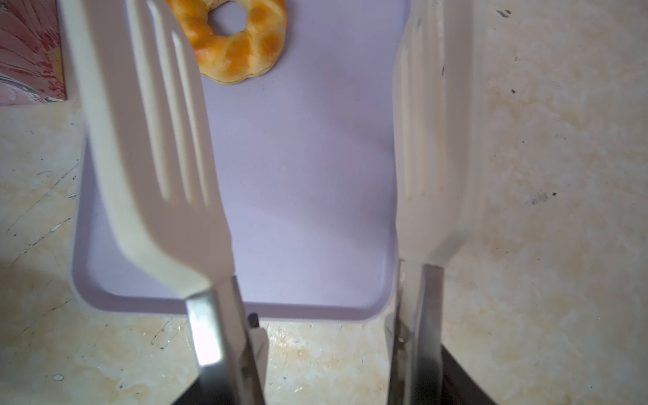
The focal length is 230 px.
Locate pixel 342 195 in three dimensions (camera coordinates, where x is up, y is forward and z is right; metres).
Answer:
(0.002, 0.212, 0.013)

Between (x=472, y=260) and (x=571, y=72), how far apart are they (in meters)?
0.228

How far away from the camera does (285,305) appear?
0.205 metres

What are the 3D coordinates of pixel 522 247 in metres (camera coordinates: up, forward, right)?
(-0.049, 0.237, 0.203)

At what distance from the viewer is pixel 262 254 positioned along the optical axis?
0.667 feet

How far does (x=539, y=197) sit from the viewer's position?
0.793ft

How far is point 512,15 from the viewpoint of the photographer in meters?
0.246

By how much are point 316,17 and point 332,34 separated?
2.1 centimetres

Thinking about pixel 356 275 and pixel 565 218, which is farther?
pixel 565 218

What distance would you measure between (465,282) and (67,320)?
35.8 cm

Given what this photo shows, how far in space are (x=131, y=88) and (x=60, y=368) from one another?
0.893 ft

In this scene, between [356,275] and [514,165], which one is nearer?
[356,275]

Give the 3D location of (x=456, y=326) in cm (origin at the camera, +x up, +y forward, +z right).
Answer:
(-12.0, 22.6, 12.7)

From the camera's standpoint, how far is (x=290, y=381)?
8.13 inches

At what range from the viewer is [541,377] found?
0.235 m

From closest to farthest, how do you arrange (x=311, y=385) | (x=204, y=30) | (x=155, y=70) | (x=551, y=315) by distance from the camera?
(x=155, y=70)
(x=204, y=30)
(x=311, y=385)
(x=551, y=315)

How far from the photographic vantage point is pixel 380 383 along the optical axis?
0.216m

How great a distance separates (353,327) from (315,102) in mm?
201

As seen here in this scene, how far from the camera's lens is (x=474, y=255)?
0.758 ft

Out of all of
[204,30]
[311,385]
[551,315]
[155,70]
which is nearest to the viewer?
[155,70]

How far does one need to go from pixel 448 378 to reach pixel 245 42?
23.1cm

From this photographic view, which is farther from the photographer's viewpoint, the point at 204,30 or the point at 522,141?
the point at 522,141

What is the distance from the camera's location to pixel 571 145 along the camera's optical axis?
9.78 inches
